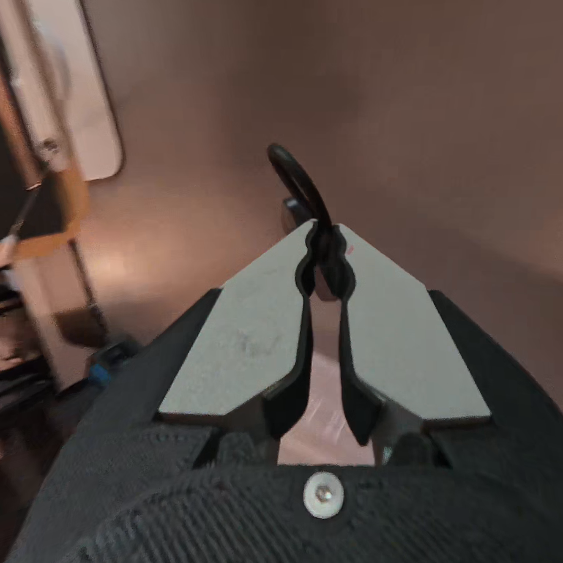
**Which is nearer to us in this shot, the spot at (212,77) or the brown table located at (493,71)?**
the brown table located at (493,71)

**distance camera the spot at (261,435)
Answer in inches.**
2.9 in

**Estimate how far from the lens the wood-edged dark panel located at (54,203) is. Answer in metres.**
0.278 m

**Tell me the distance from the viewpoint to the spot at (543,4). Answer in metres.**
0.154 m

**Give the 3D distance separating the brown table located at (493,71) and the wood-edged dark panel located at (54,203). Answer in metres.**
0.315 m

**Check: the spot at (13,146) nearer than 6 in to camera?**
no

